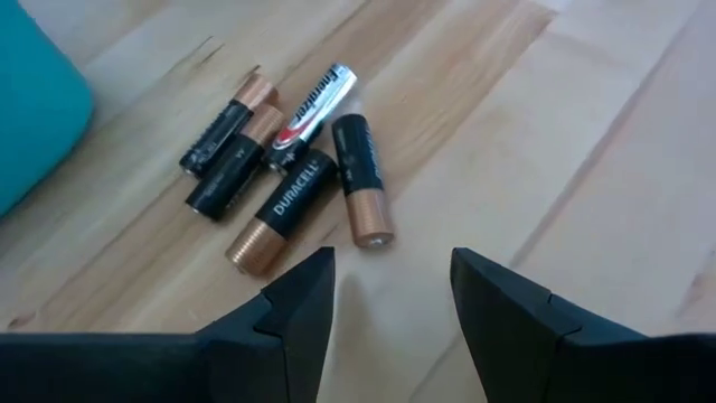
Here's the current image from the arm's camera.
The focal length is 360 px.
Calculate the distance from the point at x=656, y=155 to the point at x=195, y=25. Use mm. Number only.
211
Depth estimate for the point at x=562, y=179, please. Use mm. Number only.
126
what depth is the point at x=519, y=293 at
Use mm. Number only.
75
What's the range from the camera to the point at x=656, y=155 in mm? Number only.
125
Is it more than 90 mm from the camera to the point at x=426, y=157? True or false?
true
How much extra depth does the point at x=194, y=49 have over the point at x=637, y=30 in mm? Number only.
29
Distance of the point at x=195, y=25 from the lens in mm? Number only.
185
